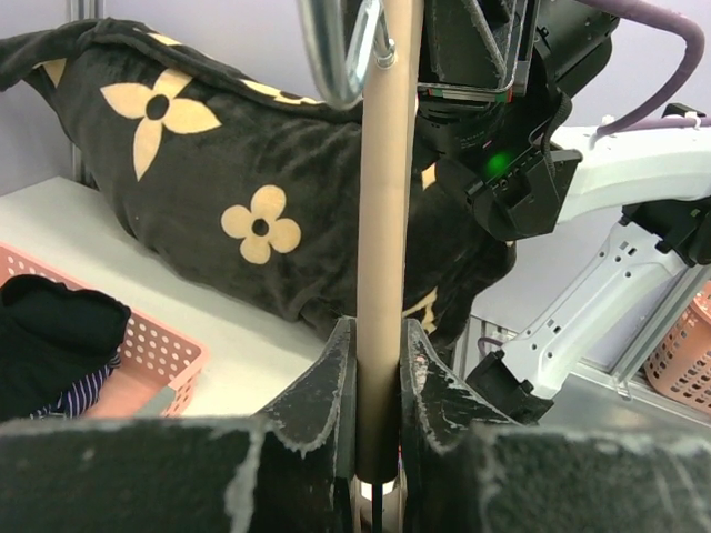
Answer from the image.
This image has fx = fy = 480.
<question>How much more depth does the spot at pixel (110, 201) have than the spot at pixel (288, 220) (millimeters)?</question>
<answer>114 mm</answer>
<question>I want to know how far the spot at pixel (288, 220) is from the spot at pixel (592, 307). Answer in millimeters.</question>
<answer>355 mm</answer>
<question>Compared with the spot at pixel (493, 232), is the spot at pixel (4, 309) farther from the camera?</question>
<answer>yes</answer>
<question>Estimate the true distance between the spot at pixel (3, 100) and the spot at pixel (493, 232). Answer in millimeters.</question>
<answer>758 mm</answer>
<question>Can you tell how far the spot at pixel (3, 100) is from the camera (millimeters)?</question>
<answer>722 mm</answer>
<question>Along the viewing direction, how far away is the spot at pixel (592, 307) (millimeters)?</question>
<answer>458 mm</answer>
<question>i need the depth for the spot at pixel (647, 365)
Answer in millimeters.</question>
<answer>817 mm</answer>
